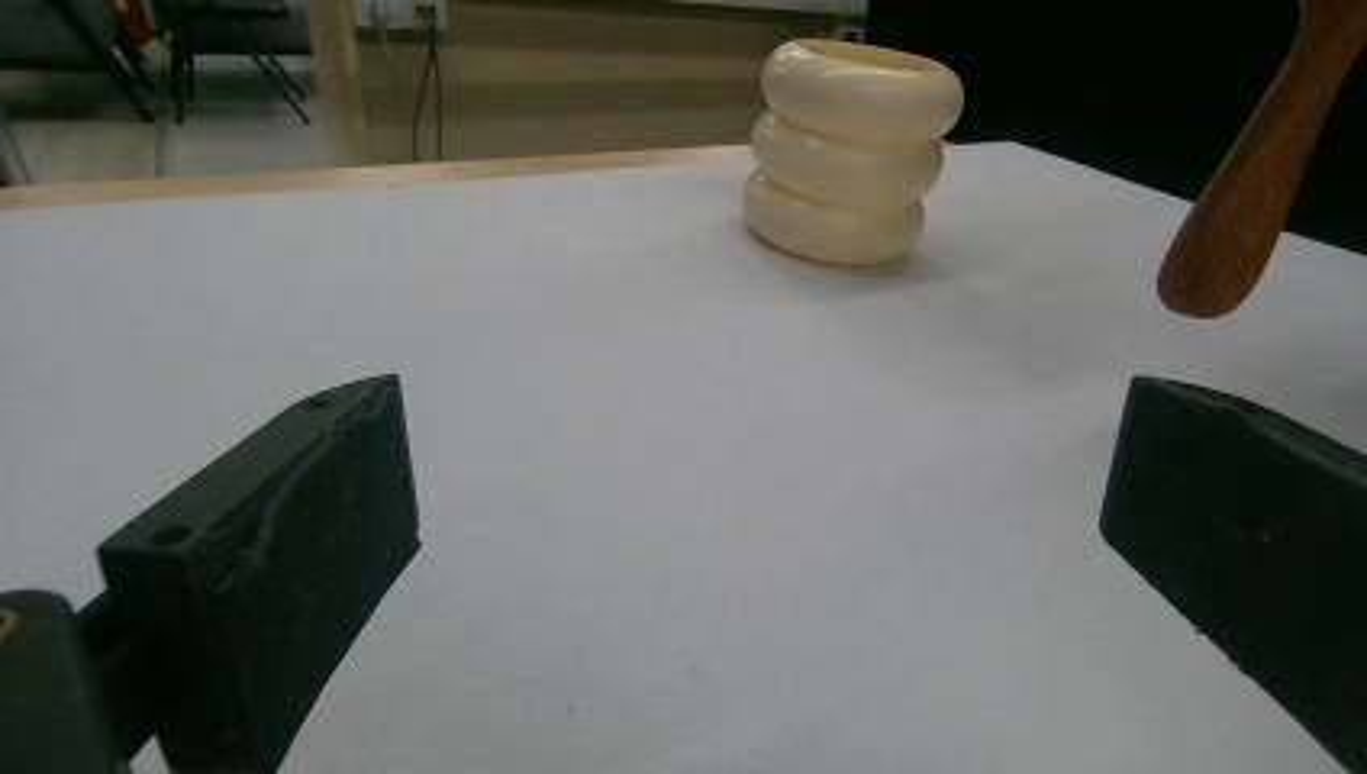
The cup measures 9.8 cm across.
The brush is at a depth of 23.4 cm.
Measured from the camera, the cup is 34.6 cm away.
